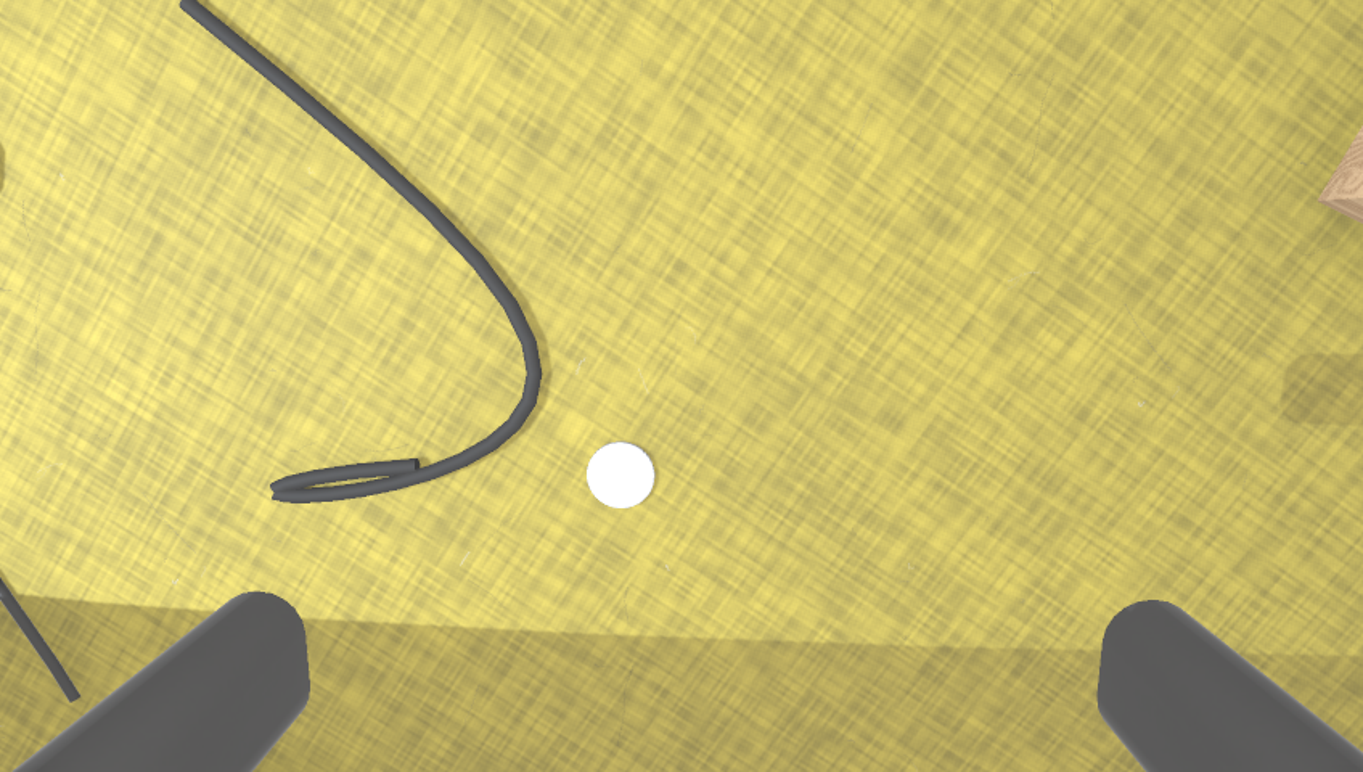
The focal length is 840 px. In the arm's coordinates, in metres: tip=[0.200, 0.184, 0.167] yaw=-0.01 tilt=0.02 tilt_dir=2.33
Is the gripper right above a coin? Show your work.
Coin: pixel (621, 475)
Spot straight below the gripper: (709, 375)
Error right in the image ~ -0.032 m
Error up in the image ~ -0.036 m
Image right, in the arm's axes = (cos(yaw), sin(yaw)) = (cos(-0.01), sin(-0.01)) = (1.000, -0.010)
Image up, in the arm's axes = (-sin(yaw), cos(yaw)) = (0.010, 1.000)
Move = error right * image right + error up * image up = -0.032 * (1.000, -0.010) + (-0.036) * (0.010, 1.000) = (-0.032, -0.036) m
New position = tip + move = (0.200, 0.184) + (-0.032, -0.036) = (0.168, 0.148) m
Length of the move = sqrt((-0.032)**2 + (-0.036)**2) = 0.048 m
Lined up (within 0.02 m)? 0.048 >= 0.02, so no
